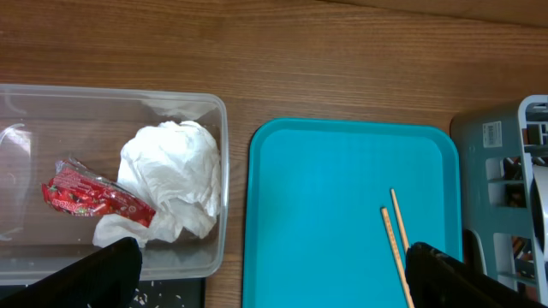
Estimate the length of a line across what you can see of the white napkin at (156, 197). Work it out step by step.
Actual size ≈ 13.7 cm
Endpoints: (156, 127), (156, 238)
Size in pixels = 238 − 127 = 111 px
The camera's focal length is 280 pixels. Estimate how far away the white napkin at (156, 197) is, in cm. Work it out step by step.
Depth = focal length × actual size ÷ size in pixels = 280 × 13.7 ÷ 111 = 34.6 cm
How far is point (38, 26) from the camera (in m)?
0.372
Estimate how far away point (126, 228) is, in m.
0.332
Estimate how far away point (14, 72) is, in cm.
36.2
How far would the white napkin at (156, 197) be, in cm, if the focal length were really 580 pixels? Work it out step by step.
Depth = focal length × actual size ÷ size in pixels = 580 × 13.7 ÷ 111 = 71.6 cm
